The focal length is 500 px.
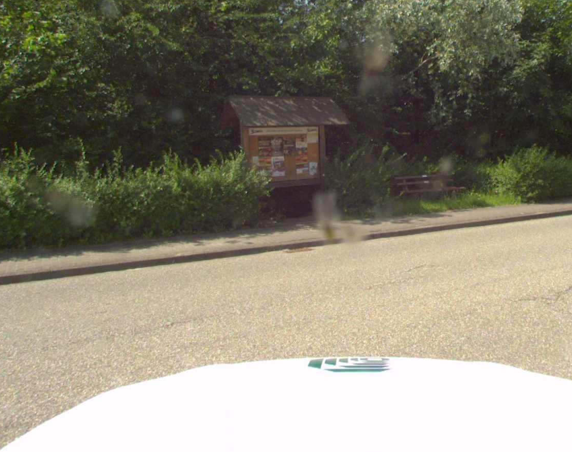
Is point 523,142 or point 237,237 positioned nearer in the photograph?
point 237,237

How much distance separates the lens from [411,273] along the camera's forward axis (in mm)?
6119

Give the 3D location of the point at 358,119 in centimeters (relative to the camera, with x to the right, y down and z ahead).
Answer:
(211, -304, 1406)

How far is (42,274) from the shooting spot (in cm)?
686

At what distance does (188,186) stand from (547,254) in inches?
231

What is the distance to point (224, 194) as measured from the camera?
9.23 metres

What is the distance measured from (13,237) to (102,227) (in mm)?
1213

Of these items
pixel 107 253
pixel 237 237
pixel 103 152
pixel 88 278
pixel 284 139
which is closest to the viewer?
pixel 88 278

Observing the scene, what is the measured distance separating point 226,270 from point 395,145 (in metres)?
10.9

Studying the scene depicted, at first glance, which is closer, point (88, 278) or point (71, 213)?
point (88, 278)

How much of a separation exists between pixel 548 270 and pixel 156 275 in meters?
4.92

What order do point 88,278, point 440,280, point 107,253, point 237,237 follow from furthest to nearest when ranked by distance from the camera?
point 237,237 → point 107,253 → point 88,278 → point 440,280

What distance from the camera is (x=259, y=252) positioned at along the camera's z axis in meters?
8.04

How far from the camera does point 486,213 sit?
11225 millimetres

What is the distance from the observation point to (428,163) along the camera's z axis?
16.7m

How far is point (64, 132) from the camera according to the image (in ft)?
35.0

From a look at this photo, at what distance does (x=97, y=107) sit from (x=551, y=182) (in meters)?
11.5

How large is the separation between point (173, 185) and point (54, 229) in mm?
1905

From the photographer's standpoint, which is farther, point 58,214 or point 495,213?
point 495,213

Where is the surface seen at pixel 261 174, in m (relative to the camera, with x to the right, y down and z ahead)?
(-0.45, -1.05, 10.21)

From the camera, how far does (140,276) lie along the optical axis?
6.73 metres

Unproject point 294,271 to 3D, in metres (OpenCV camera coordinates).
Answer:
(0.14, 0.55, 6.58)

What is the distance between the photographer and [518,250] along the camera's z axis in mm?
7337
